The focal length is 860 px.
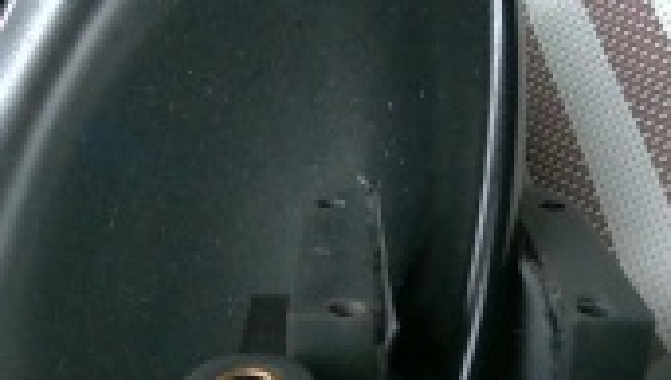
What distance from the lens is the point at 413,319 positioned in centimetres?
9.4

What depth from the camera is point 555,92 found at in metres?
0.170

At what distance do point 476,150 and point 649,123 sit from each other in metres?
0.075

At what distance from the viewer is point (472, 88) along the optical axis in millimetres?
97

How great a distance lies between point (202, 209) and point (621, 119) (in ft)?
0.294

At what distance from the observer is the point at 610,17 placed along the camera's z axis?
16.7cm

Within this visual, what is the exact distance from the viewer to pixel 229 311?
0.561 feet

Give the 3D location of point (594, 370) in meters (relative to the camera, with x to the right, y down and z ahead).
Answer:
(0.022, 0.015, 0.072)

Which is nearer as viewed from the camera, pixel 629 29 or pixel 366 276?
pixel 366 276

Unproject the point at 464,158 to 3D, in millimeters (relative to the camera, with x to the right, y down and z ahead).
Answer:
(15, -4, 97)

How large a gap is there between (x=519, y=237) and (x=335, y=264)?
0.020 meters

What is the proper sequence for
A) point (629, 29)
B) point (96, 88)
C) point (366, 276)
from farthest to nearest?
point (96, 88), point (629, 29), point (366, 276)

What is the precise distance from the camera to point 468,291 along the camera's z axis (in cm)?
8.4

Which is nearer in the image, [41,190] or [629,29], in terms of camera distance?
[629,29]

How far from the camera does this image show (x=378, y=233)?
0.305 ft

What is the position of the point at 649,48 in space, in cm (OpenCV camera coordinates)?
(5.9, -2.6, 15.7)

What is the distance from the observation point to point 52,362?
8.14 inches

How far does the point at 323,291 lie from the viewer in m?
0.079

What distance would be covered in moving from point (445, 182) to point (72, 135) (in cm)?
15.3

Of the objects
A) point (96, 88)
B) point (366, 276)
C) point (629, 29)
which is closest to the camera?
point (366, 276)

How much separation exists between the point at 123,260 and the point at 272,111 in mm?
55

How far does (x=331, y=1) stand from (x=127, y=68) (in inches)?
3.02
